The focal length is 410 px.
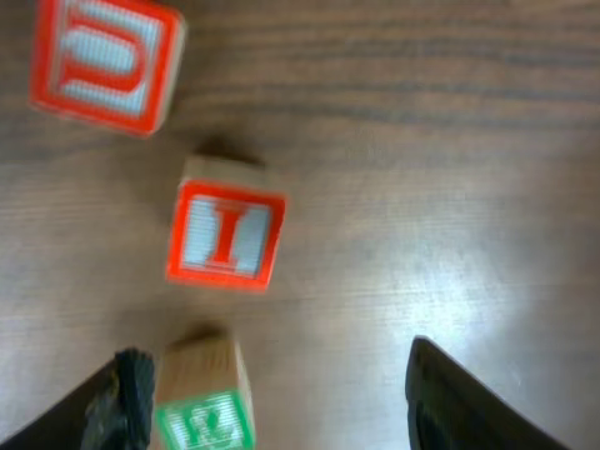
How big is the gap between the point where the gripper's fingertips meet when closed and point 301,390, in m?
0.095

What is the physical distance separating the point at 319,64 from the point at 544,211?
10.8cm

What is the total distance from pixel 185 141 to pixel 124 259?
49 millimetres

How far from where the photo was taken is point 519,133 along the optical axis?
6.03 inches

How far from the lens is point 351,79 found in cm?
13.4

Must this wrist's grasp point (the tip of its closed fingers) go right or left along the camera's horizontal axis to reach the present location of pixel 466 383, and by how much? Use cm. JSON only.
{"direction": "right", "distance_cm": 4.0}

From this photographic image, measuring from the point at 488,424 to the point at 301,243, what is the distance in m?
0.094

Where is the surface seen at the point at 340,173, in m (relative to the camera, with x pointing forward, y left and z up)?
(0.146, -0.014, 0.018)

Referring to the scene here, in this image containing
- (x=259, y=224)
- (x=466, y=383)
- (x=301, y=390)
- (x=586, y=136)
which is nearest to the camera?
(x=466, y=383)

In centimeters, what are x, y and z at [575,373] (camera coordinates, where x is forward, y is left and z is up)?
(20.7, -13.3, -7.2)

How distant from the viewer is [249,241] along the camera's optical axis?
116 mm

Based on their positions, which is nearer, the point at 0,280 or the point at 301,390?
the point at 0,280

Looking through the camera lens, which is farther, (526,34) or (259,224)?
(526,34)

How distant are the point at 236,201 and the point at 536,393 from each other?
0.187 metres

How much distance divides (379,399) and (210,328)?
8.8 centimetres

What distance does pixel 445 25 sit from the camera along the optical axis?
134mm

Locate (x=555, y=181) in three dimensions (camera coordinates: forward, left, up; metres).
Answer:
(0.164, -0.098, 0.017)

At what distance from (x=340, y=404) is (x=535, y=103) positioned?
14.6 cm

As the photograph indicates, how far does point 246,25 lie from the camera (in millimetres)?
122

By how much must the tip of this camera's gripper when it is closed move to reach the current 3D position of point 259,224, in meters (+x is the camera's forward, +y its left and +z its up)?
(0.020, 0.003, 0.034)

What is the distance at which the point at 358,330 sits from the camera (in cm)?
17.3

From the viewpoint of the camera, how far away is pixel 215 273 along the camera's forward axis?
11.7cm

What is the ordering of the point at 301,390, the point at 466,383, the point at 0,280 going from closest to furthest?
1. the point at 466,383
2. the point at 0,280
3. the point at 301,390

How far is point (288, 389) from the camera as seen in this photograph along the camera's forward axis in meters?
0.178

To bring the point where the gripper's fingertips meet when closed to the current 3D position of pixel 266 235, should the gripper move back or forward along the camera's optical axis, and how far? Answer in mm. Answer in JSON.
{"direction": "forward", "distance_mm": 21}

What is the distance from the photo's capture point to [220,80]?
12.6 centimetres
